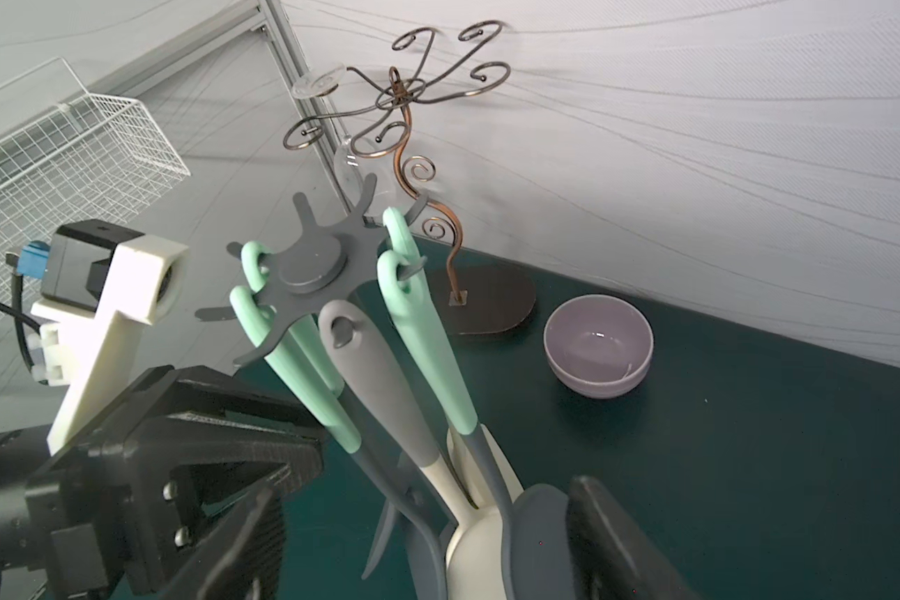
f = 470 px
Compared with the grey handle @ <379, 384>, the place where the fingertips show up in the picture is lower.
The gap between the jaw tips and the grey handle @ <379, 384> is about 0.100 meters.
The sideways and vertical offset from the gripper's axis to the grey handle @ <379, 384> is 0.017 meters left and 0.049 meters down.
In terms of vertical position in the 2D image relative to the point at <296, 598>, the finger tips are further up.
